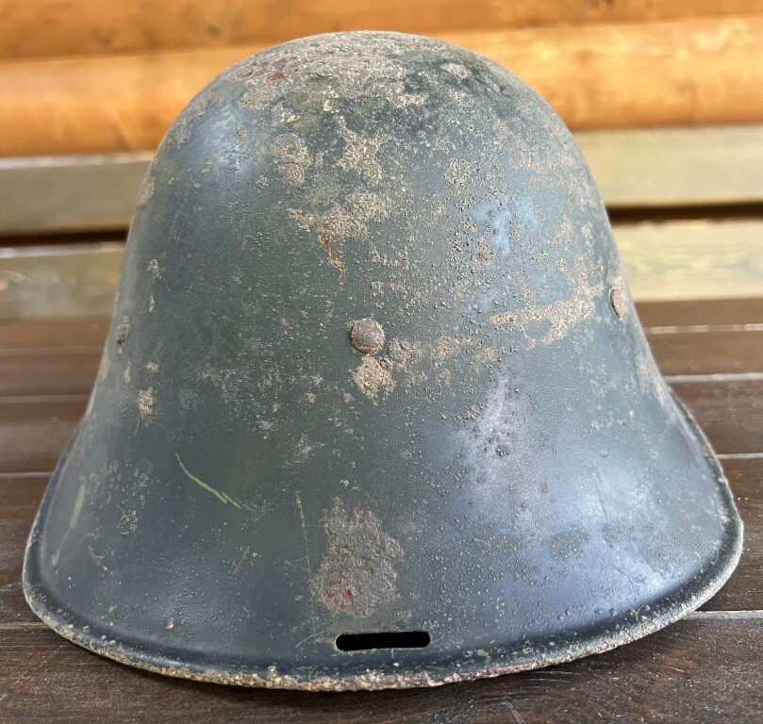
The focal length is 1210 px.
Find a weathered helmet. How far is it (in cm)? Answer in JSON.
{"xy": [374, 395], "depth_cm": 35.9}
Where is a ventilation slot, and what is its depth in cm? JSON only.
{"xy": [383, 640], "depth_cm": 35.6}
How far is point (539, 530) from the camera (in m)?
0.364
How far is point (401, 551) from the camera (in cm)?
35.6
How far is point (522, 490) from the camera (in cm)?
36.5
